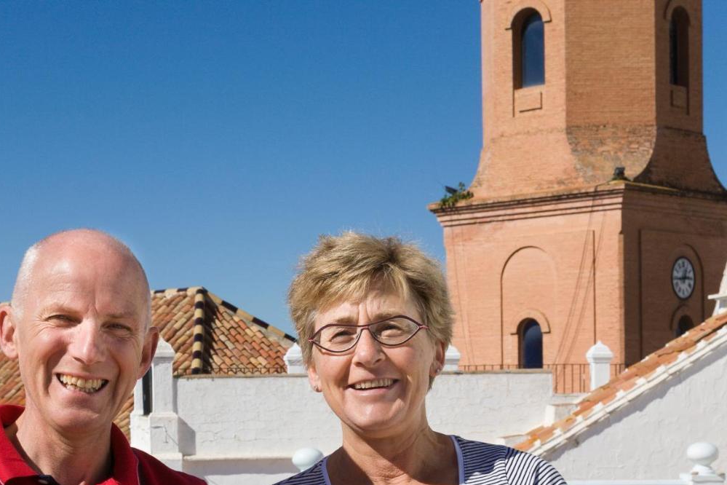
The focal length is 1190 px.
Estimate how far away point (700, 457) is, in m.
7.035
